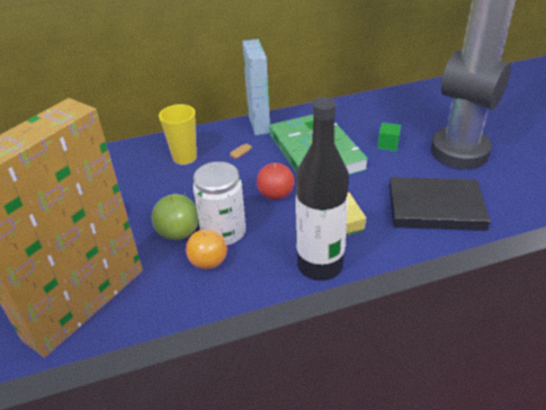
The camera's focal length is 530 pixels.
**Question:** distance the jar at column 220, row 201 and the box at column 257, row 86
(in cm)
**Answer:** About 34.9 cm, straight-line.

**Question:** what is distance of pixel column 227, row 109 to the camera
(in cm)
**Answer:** It's about 146.3 cm away.

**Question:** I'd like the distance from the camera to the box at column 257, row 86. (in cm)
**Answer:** It's about 109.6 cm away.

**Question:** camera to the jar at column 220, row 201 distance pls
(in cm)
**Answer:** It's roughly 84.7 cm from the lens.

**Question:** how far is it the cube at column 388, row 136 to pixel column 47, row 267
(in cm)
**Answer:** Around 69.3 cm.

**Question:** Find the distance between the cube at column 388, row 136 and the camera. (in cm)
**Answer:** Maybe 109.1 cm.

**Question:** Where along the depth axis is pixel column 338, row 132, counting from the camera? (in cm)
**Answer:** Maybe 112.3 cm.

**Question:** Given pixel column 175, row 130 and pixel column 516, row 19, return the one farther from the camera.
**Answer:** Probably pixel column 516, row 19.

